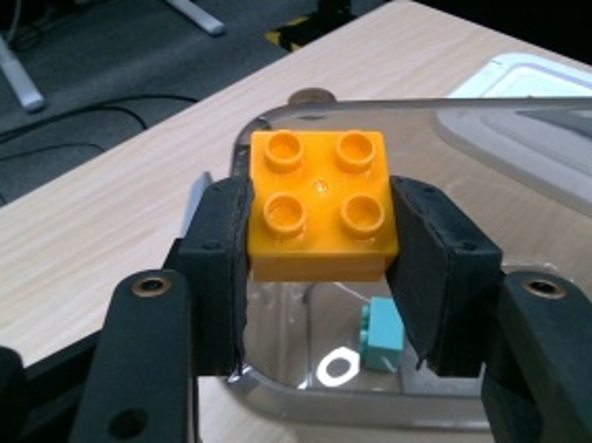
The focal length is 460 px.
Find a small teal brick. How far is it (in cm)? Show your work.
Location: (381, 331)
Edge pixels: (381, 297), (381, 370)
Apparent size = 370 − 297 = 73 px
Actual size ≈ 4.4 cm
Depth = focal length × actual size / apparent size = 460 × 4.4 / 73 = 27.7 cm
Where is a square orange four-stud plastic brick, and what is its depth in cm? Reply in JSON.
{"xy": [319, 191], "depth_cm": 10.6}
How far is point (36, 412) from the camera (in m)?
0.060
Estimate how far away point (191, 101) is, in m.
1.527
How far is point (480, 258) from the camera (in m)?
0.071
